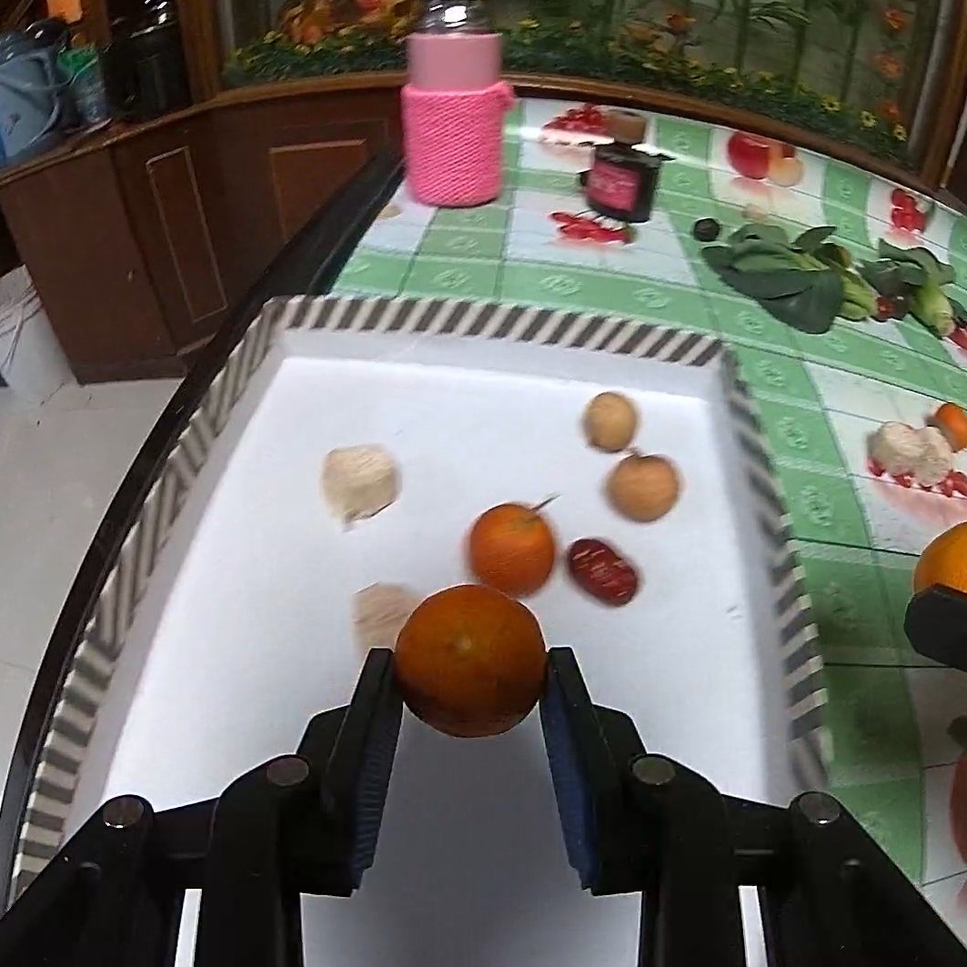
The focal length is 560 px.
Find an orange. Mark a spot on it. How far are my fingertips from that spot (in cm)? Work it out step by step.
Where the fingertips would meet: pixel (468, 666), depth ≈ 13.1 cm
Orange: pixel (468, 652), depth ≈ 10.6 cm
Forward = object depth - fingertip depth = 10.6 - 13.1 = -2.5 cm
Right of the fingertips ≈ 0.0 cm
Down from the fingertips ≈ -0.9 cm
Distance = √(forward² + right² + down²) = √((-2.5)² + 0.0² + (-0.9)²) = 2.7 cm
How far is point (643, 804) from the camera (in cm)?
7.1
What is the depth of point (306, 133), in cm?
99.0
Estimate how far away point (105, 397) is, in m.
1.336
